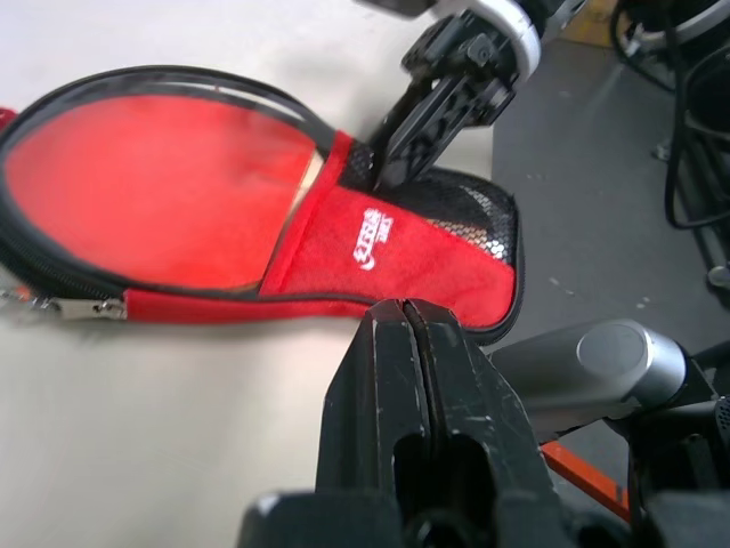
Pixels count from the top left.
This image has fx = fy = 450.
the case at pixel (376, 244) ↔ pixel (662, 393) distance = 24.7 centimeters
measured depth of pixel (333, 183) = 23.9 centimeters
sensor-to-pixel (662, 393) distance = 31.7 centimeters
